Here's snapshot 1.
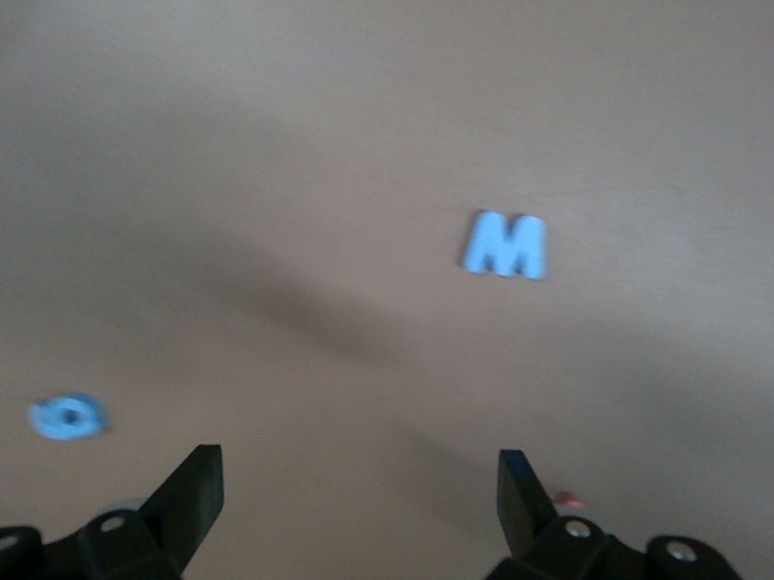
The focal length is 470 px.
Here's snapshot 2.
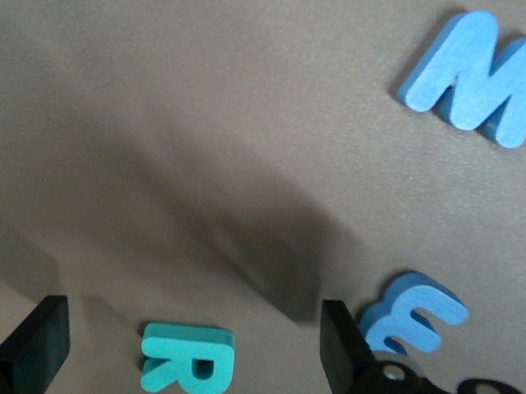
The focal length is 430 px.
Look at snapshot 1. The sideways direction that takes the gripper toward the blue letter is right.
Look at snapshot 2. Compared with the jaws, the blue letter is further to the right in the image.
